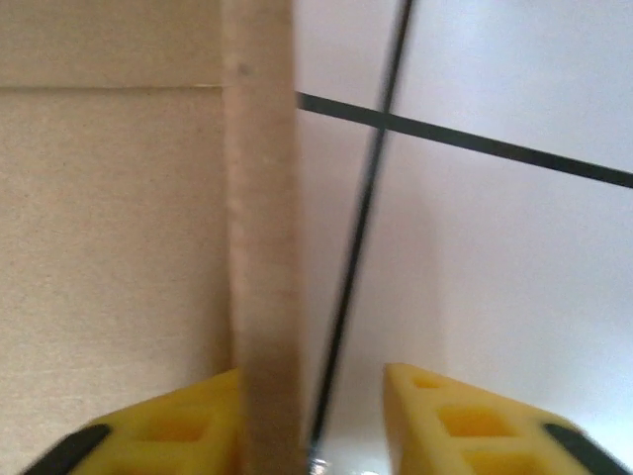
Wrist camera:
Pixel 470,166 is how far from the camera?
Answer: Estimated at 0.099 m.
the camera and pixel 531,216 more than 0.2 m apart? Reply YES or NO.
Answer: NO
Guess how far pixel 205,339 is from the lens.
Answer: Depth: 0.087 m.
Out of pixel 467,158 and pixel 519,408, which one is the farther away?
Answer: Pixel 467,158 is more distant.
